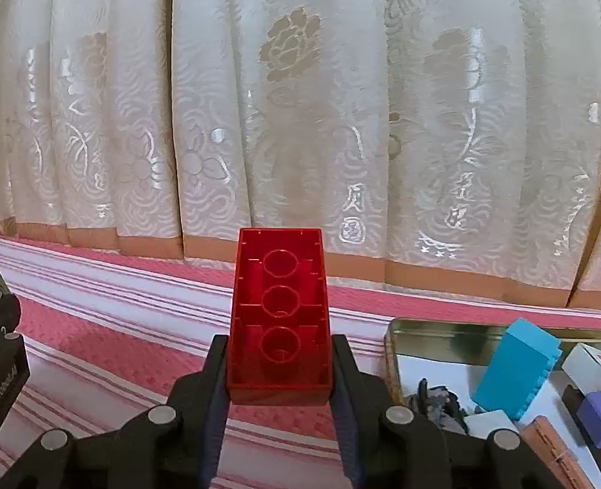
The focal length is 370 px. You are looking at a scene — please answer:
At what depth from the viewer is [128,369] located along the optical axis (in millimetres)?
245

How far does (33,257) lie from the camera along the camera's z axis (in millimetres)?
408

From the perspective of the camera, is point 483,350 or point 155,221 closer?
point 483,350

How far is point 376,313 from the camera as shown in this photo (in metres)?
0.367

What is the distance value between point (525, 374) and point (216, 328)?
0.836 feet

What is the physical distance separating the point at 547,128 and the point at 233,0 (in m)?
0.386

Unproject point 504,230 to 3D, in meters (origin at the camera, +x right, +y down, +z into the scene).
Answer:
(0.236, -0.016, 0.373)

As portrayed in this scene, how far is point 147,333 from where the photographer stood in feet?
0.964

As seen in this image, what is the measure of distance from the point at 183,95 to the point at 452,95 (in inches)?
11.12

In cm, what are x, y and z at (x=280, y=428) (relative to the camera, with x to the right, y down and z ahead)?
(-1.1, 11.8, 21.3)

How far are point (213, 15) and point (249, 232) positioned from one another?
0.986 ft

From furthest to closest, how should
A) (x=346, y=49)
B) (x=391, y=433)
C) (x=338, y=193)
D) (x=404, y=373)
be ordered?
(x=338, y=193) → (x=346, y=49) → (x=404, y=373) → (x=391, y=433)

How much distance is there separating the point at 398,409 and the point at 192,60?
1.203ft

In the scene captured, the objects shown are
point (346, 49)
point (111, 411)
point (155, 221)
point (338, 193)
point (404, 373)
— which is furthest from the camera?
point (155, 221)

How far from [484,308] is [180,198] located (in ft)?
1.249

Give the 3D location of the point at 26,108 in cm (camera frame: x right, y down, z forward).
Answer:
(-38.0, -19.5, 37.8)

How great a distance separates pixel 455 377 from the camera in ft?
0.838

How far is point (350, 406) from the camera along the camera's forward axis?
0.083m

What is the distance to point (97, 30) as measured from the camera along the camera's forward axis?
0.359 m

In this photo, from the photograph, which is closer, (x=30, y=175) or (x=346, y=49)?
(x=346, y=49)

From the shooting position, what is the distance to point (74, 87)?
375mm

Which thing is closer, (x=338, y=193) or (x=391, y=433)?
(x=391, y=433)

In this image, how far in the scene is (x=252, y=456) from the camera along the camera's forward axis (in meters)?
0.189
